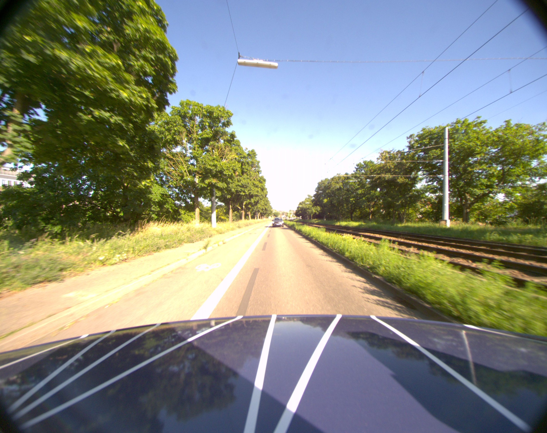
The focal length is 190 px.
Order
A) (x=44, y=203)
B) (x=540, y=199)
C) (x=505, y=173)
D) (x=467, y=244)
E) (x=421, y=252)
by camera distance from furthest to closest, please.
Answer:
(x=505, y=173), (x=540, y=199), (x=44, y=203), (x=467, y=244), (x=421, y=252)

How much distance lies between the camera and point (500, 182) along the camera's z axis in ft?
71.6

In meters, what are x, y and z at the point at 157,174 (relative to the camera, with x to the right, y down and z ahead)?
(-5.17, -1.91, 8.46)

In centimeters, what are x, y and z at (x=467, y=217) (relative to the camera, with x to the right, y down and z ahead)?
(2382, -13, 2377)

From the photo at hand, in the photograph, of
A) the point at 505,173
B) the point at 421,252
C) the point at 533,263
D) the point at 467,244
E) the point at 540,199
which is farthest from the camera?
the point at 505,173

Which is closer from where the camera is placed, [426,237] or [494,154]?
[426,237]

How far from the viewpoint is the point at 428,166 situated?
24.8 metres

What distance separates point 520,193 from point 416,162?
13345mm

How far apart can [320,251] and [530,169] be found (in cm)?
2783

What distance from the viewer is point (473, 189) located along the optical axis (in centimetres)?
2138

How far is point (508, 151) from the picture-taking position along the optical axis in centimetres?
1923

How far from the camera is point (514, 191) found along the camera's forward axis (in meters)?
21.5

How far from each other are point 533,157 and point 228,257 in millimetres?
31208

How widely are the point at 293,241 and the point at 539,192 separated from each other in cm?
2621

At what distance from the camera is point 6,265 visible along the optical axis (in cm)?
455

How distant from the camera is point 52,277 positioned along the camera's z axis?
15.4 ft

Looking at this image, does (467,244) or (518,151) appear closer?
(467,244)

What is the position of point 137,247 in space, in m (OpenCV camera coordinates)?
(-5.49, 1.17, 7.71)

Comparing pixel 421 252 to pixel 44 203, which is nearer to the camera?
pixel 421 252

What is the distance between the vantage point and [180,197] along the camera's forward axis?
61.0 ft

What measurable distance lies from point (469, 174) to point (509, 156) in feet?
11.2

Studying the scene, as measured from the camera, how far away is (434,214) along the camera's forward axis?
3176cm

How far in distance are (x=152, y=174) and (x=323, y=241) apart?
27.8 ft
